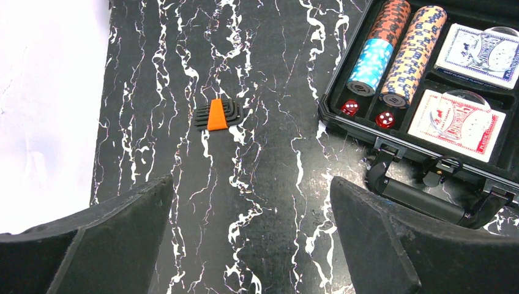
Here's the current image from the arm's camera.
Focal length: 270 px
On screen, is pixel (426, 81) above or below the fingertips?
above
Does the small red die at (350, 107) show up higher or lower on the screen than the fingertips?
higher
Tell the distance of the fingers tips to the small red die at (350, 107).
10 in
